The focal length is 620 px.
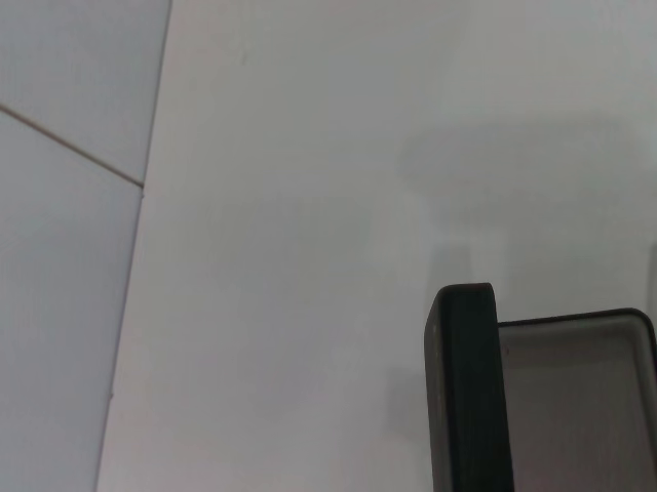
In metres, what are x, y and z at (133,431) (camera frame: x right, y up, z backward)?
(-0.108, -0.105, -0.364)

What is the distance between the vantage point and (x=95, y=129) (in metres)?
0.392

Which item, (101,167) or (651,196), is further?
(101,167)

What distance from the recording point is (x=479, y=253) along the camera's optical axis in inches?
11.39

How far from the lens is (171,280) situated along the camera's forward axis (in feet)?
1.270

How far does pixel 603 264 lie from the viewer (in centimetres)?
26.1

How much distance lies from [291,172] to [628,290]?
0.190 metres

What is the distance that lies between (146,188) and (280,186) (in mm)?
110

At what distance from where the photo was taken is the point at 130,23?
432 millimetres

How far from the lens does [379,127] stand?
34.2 cm

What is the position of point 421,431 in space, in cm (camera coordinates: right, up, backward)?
(4.4, -8.1, -27.7)

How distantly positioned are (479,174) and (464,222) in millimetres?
25

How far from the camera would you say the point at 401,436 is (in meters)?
0.281

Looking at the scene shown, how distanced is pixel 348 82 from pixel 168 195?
0.140 meters

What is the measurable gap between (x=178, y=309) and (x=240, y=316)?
49 mm

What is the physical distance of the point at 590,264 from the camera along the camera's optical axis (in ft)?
0.864

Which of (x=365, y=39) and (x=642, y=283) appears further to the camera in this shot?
(x=365, y=39)

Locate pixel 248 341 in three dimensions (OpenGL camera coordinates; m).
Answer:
(-0.040, -0.051, -0.342)

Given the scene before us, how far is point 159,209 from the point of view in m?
0.412

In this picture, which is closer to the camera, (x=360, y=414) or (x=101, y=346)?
(x=360, y=414)

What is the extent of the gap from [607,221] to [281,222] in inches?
6.67
